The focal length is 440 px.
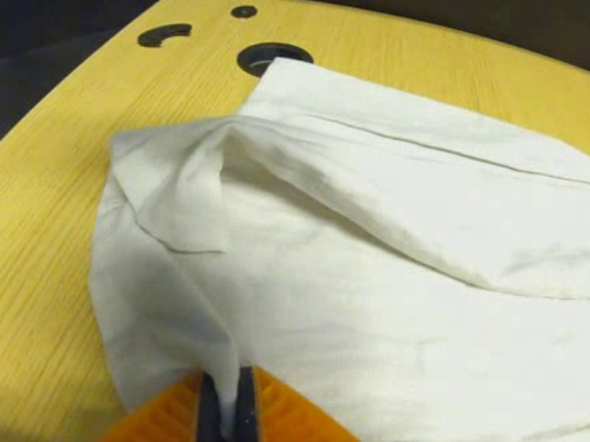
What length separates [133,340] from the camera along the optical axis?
147 mm

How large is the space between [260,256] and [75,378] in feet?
0.309

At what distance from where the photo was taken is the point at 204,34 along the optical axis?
32.3cm

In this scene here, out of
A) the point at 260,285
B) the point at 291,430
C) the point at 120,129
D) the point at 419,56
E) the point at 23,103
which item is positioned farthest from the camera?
the point at 23,103

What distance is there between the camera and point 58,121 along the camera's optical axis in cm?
23.5

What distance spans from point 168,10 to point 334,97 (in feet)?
0.717

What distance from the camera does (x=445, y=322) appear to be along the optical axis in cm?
16.7

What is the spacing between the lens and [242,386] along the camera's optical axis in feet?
0.425

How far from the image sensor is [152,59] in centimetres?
29.2

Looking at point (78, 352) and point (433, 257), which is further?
point (433, 257)

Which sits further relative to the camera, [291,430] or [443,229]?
[443,229]

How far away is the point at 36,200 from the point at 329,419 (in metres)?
0.180

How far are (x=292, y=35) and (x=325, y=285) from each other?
259 millimetres

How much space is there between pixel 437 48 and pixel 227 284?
306 millimetres

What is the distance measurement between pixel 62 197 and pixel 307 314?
13.7 centimetres

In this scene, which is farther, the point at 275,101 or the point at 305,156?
the point at 275,101

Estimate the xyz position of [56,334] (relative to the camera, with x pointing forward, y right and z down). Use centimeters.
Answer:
(14.7, -9.3, 5.3)

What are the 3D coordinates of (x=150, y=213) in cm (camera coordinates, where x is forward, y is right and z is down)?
(18.3, -6.4, -0.3)

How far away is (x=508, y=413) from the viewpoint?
0.460 feet

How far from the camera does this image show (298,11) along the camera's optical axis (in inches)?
14.28

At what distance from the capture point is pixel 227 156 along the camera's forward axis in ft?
0.650

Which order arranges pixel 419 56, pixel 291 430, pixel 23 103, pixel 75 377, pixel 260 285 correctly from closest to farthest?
pixel 291 430
pixel 75 377
pixel 260 285
pixel 419 56
pixel 23 103

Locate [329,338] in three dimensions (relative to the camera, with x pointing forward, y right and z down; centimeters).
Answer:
(15.8, 1.4, 5.1)
